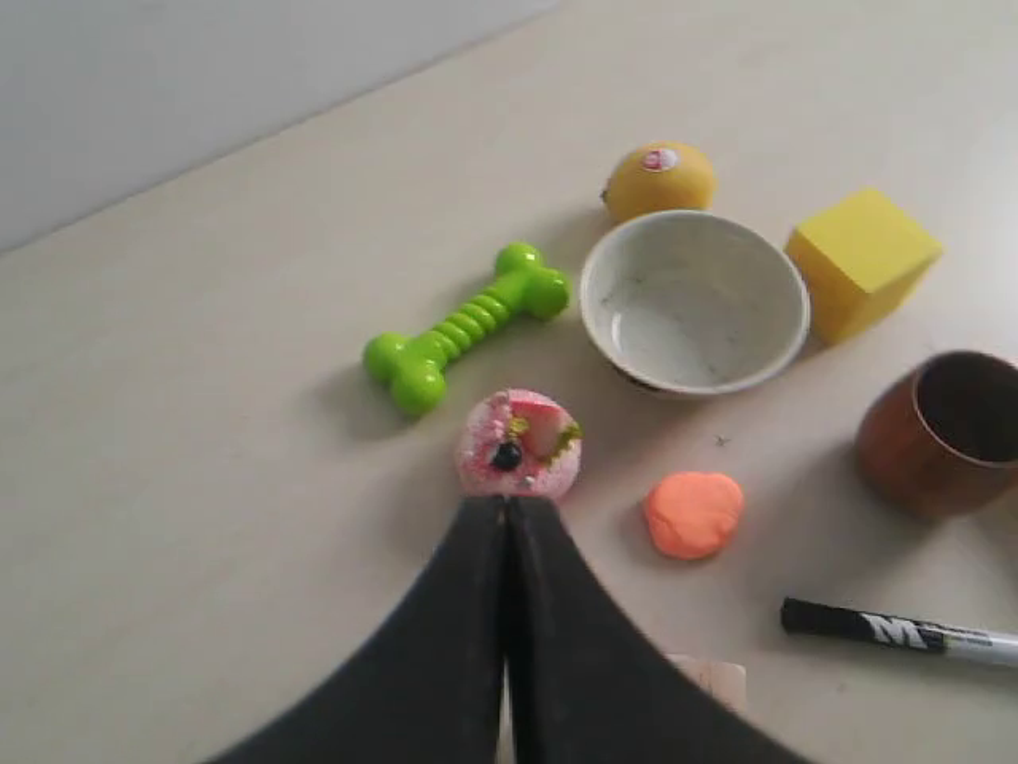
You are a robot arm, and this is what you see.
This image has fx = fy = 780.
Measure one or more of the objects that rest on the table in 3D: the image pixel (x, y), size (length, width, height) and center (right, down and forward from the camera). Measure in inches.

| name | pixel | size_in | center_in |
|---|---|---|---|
| green bone toy | [411, 368] | [5.1, 2.1, 1.1] | [-0.9, -1.2, 19.0] |
| white bowl | [683, 303] | [5.0, 4.0, 2.0] | [4.3, -1.8, 18.7] |

